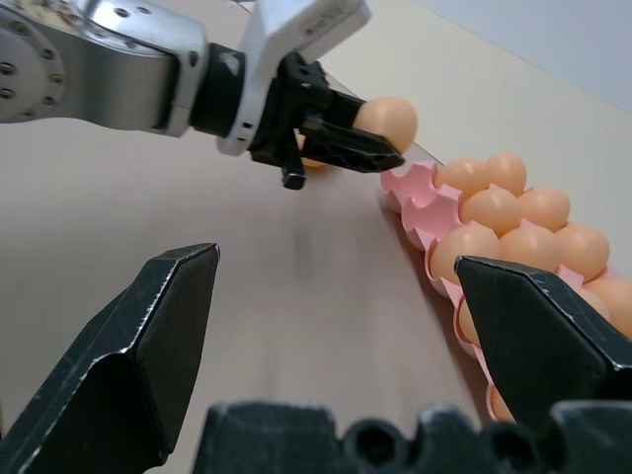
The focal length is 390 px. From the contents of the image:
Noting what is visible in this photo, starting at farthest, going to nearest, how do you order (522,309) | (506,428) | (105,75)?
(105,75), (522,309), (506,428)

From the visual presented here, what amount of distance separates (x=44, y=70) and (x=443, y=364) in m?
0.26

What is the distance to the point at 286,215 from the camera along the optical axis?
312 millimetres

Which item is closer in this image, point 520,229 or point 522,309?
point 522,309

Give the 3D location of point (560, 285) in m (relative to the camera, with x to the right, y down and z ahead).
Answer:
(0.046, 0.009, 0.071)

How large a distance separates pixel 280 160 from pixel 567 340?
200mm

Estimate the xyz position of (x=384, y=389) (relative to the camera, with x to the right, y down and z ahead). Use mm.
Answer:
(43, 88, 224)

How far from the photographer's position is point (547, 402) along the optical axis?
0.07 meters

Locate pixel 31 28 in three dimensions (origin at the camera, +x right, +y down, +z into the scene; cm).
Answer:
(-11.3, -8.4, 15.7)

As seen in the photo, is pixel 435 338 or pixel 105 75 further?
pixel 435 338

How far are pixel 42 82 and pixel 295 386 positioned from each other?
0.19m

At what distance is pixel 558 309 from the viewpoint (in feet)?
0.22

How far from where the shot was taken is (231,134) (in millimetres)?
224

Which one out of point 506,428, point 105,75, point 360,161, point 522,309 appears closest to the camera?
point 506,428

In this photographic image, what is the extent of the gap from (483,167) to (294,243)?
167mm

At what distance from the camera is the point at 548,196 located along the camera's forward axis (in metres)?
0.30

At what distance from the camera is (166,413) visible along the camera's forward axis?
0.07 meters

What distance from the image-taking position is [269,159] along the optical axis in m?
0.24

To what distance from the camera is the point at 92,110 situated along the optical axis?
19.3 cm

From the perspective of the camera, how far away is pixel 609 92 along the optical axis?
58.3 centimetres

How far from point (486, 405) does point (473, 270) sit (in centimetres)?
17.3

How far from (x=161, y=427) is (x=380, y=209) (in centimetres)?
28.9
